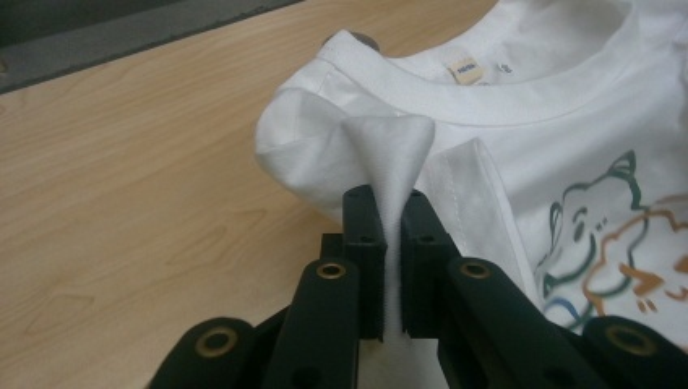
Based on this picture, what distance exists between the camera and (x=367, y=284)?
0.079 metres

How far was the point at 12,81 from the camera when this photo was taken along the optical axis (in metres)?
1.074

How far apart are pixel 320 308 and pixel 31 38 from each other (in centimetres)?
163.3

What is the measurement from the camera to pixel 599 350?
0.169 feet

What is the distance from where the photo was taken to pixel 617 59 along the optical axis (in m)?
0.147

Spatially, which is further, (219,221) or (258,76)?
(258,76)

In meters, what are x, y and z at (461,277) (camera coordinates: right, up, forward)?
(0.023, -0.016, 0.068)

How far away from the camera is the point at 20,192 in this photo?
213mm

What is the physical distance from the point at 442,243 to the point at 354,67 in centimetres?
8.5

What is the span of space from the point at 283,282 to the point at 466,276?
140mm

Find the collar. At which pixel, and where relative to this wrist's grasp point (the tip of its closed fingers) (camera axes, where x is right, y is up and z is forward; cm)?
(521,89), offset (5.7, 4.7, 1.9)

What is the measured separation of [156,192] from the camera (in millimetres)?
218

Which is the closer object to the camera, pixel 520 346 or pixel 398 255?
pixel 520 346

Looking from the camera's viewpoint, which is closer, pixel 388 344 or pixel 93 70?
pixel 388 344

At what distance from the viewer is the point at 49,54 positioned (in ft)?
3.766

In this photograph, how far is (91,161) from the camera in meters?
0.228

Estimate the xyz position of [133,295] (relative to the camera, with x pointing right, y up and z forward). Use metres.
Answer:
(-0.111, -0.053, 0.184)

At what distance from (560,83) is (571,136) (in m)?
0.023
